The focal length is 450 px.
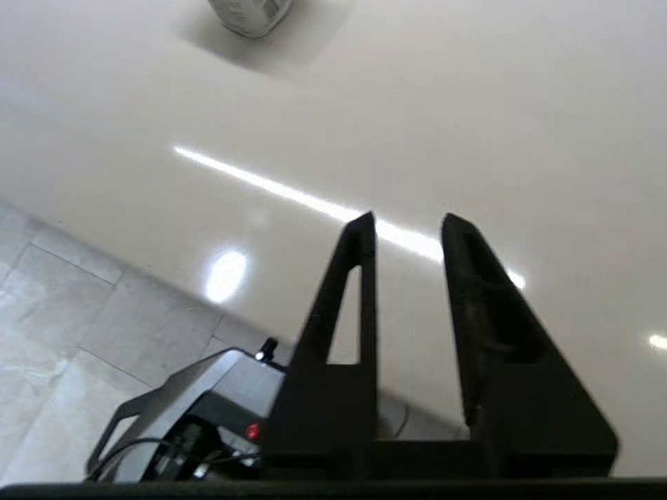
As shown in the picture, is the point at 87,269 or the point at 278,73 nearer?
the point at 278,73

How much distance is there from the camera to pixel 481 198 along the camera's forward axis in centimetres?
24.0

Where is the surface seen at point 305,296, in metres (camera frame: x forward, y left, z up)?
(0.244, 0.014, -0.025)

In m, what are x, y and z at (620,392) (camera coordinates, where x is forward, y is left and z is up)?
(0.198, -0.133, -0.066)

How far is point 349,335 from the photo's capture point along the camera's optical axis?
9.48 inches

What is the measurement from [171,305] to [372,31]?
1051mm

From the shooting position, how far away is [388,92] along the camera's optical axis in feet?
0.897

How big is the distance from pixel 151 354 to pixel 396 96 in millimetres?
1087

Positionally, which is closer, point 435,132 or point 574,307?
point 574,307

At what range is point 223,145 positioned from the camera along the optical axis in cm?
28.5

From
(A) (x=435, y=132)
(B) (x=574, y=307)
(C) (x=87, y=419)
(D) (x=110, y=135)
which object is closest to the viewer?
(B) (x=574, y=307)

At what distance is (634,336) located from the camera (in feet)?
0.668

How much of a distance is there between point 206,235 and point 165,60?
0.136 metres

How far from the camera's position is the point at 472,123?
25.6 centimetres

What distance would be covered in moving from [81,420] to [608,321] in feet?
4.286

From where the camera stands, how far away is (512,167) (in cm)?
24.3

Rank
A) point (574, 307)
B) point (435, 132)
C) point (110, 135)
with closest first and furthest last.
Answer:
point (574, 307) → point (435, 132) → point (110, 135)

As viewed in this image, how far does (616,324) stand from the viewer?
20.7 cm

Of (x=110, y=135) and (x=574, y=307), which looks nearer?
(x=574, y=307)

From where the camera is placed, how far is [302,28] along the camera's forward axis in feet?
0.992

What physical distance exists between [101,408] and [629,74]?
1.297 metres

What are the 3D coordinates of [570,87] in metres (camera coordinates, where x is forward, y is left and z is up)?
(0.250, -0.136, 0.093)

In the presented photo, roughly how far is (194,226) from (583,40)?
0.835 feet
